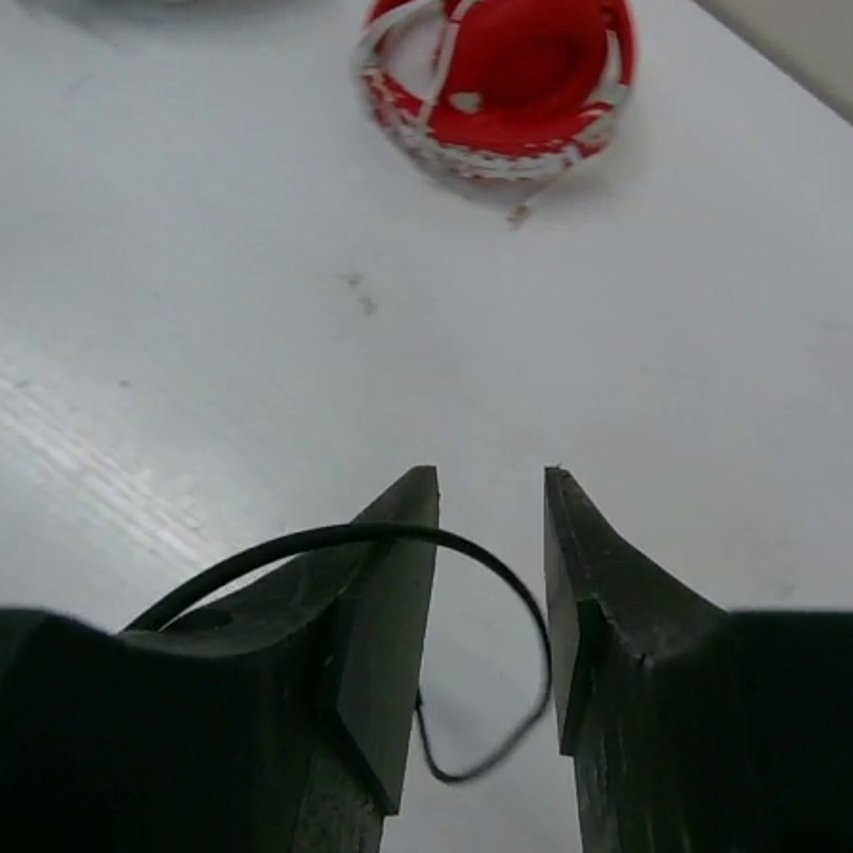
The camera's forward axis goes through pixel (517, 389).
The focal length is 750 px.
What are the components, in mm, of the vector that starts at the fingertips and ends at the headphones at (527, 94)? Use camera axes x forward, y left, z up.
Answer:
(240, -11, 173)
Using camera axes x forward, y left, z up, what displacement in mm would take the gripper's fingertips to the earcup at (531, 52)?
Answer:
(219, -13, 185)
